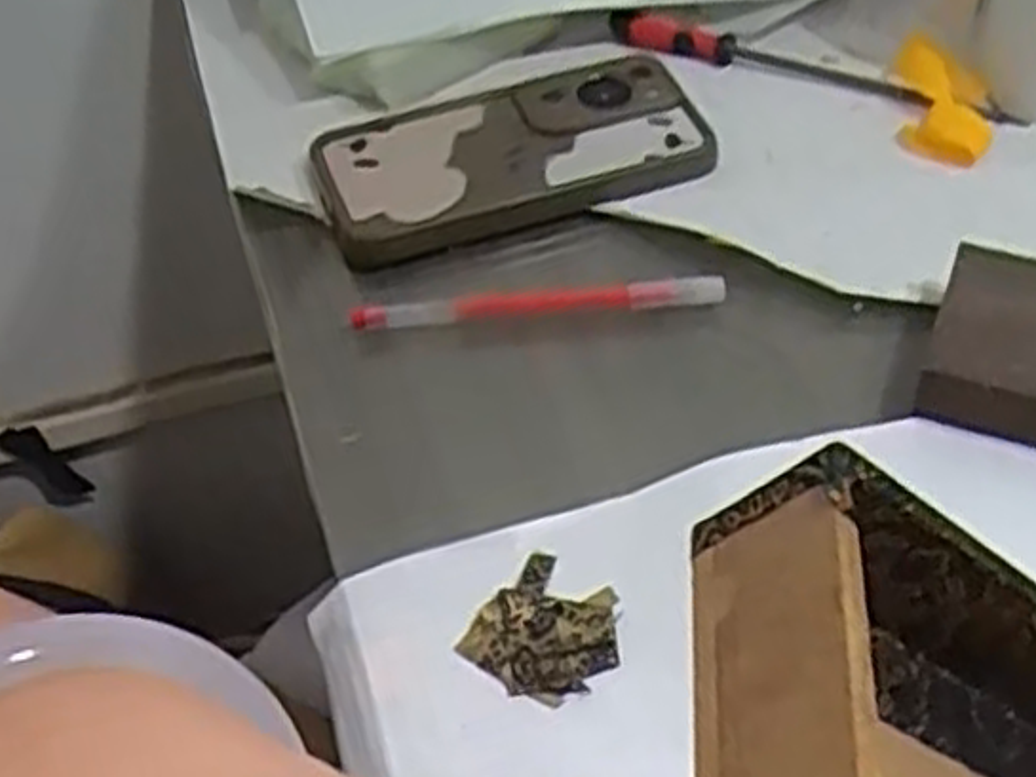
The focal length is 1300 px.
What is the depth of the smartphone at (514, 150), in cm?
55.3
